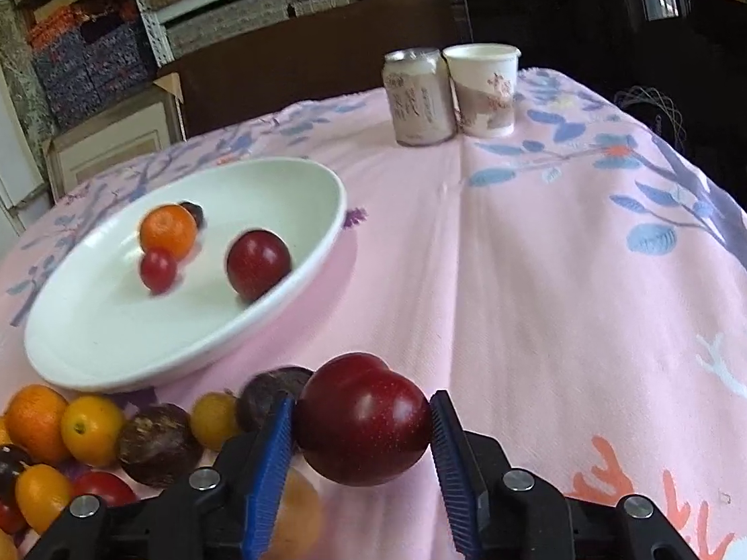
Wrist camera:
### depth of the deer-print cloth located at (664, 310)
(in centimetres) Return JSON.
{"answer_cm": 16.1}

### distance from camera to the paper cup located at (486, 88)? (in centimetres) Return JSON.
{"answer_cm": 32.3}

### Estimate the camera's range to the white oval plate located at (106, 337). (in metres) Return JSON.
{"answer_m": 0.242}

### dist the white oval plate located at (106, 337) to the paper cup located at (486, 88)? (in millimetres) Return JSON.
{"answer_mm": 363}

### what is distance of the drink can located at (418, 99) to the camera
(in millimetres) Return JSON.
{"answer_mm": 346}

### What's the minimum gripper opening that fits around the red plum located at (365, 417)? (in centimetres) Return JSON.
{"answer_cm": 3.9}

